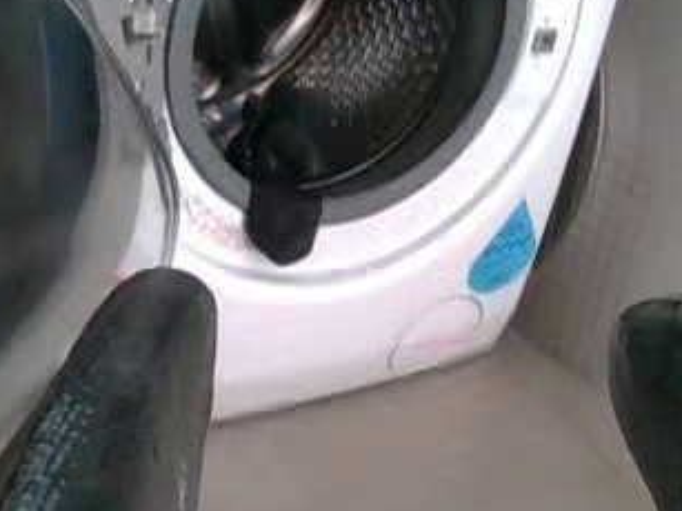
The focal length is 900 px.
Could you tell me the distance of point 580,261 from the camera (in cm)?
110.7

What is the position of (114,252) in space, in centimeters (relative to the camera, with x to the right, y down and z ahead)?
(-14.4, -0.2, 55.9)

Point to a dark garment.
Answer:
(278, 196)

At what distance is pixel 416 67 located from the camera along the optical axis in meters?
0.89

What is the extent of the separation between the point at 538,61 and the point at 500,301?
0.983 feet

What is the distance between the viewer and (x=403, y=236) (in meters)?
0.92

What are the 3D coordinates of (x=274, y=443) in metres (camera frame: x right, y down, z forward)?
(-0.074, 0.209, 0.977)

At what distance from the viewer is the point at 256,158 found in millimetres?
844

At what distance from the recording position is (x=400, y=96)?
0.90 metres

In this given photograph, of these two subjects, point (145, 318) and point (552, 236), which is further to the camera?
point (552, 236)

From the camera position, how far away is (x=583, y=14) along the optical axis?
0.87 m

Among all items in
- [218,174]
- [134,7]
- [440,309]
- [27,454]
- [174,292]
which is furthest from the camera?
[440,309]

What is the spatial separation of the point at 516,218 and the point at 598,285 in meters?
0.18

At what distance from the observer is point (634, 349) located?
9.5 centimetres

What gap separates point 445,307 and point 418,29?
309 mm

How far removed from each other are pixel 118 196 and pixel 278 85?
1.109 ft

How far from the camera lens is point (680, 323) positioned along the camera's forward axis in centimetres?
8.7

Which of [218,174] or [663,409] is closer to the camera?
[663,409]
